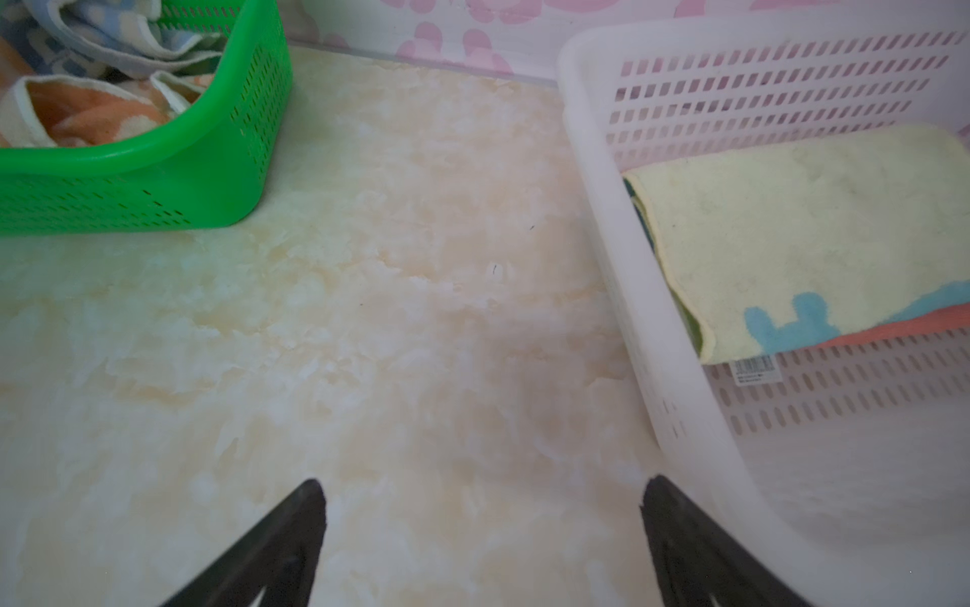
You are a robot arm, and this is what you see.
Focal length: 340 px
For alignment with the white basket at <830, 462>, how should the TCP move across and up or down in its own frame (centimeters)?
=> Go 21.1 cm right and 8.4 cm down.
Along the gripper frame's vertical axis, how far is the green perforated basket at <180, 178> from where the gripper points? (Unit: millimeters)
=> Go 58 mm up.
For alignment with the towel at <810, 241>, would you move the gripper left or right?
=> I'd say right.
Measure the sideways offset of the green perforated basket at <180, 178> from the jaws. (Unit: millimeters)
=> Around 182 mm left.
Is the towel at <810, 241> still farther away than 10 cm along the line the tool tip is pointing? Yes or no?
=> Yes
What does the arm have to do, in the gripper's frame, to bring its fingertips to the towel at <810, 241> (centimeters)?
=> Shift 21.5 cm right, 2.2 cm up and 14.9 cm forward.
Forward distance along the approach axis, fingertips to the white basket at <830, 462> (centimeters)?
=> The white basket at <830, 462>: 7.8 cm.
